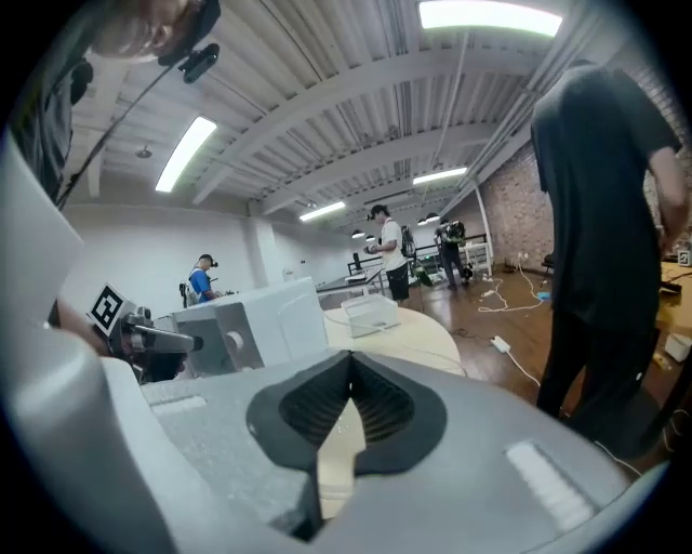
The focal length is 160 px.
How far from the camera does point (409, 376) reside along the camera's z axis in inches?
3.08

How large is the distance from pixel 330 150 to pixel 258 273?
8.593 feet

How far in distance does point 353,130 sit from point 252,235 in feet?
8.607

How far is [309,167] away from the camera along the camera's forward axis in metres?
2.467

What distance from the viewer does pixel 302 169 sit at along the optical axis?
97.61 inches

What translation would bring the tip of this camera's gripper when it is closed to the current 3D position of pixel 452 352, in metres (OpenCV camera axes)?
(0.244, 0.128, 0.220)

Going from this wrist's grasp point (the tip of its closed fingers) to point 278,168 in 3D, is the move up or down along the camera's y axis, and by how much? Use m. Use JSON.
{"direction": "up", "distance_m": 1.792}

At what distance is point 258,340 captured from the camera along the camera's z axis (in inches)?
9.01

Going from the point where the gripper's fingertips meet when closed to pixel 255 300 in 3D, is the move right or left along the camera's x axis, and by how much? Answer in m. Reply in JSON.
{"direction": "left", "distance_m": 0.147}

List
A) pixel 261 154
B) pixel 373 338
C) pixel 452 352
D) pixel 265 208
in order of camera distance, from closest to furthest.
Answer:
1. pixel 452 352
2. pixel 373 338
3. pixel 261 154
4. pixel 265 208

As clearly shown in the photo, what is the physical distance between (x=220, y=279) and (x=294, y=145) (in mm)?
2382

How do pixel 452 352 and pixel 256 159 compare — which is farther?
pixel 256 159

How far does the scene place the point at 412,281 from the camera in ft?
13.179

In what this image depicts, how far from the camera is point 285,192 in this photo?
9.289 feet

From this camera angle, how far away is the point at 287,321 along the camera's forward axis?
1.021 feet

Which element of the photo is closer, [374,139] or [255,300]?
[255,300]

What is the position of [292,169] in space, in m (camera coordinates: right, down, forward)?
(-0.994, -1.795, 2.399)

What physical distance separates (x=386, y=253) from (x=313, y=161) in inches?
79.46

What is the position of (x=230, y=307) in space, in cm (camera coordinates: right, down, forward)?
(-19.0, 5.2, 22.1)

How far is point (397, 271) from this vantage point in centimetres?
178.8

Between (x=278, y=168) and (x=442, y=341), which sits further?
(x=278, y=168)

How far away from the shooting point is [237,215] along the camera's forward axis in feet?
8.707

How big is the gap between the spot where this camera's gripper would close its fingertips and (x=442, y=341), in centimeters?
39.2

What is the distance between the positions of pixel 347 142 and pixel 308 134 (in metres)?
0.619

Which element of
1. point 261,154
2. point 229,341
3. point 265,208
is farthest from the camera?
point 265,208

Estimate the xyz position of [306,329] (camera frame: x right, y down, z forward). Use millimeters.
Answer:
(-107, 131, 374)

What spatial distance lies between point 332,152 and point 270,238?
7.065ft
